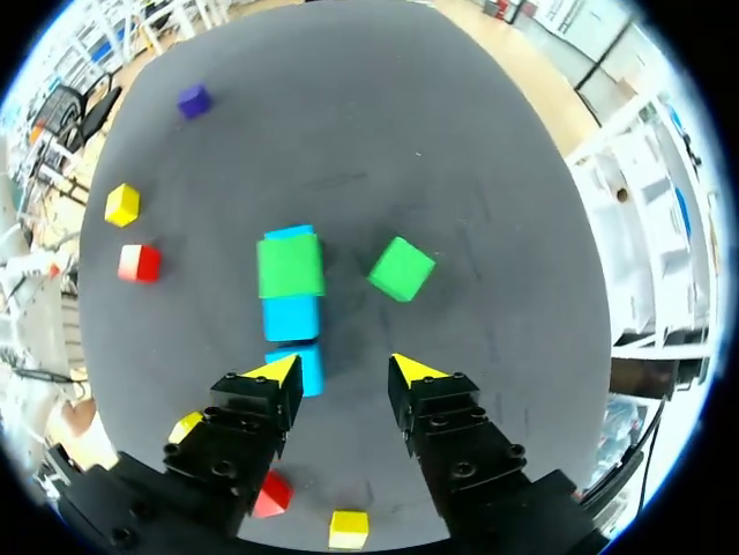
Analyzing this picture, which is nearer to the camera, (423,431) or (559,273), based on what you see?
(423,431)

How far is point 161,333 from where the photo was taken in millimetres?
163

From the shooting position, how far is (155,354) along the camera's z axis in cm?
15.9

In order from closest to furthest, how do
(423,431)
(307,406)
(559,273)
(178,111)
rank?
(423,431), (307,406), (559,273), (178,111)

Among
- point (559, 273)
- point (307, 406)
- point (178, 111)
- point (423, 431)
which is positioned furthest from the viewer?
point (178, 111)

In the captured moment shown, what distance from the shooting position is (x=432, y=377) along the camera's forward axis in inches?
3.22

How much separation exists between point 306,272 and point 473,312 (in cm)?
13.2

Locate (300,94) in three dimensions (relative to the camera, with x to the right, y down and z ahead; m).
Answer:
(-0.057, -0.187, 0.207)

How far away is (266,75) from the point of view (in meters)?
0.213

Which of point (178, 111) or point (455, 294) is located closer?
point (455, 294)

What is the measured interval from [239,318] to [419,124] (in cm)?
23.6

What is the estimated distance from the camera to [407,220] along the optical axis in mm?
184

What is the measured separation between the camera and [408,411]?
0.076m

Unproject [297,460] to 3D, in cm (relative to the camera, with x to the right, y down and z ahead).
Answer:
(-4.6, 15.3, 14.8)

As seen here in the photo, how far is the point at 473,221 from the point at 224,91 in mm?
317

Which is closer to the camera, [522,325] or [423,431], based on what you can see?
[423,431]

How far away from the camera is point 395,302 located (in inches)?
6.81

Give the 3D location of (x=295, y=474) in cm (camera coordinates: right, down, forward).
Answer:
(-4.9, 17.0, 14.5)

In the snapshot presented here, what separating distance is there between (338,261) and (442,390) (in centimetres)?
12.2

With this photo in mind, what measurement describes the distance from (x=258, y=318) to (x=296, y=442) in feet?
0.337

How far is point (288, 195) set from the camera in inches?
7.32

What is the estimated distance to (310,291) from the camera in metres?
0.117

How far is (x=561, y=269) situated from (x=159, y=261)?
388 mm
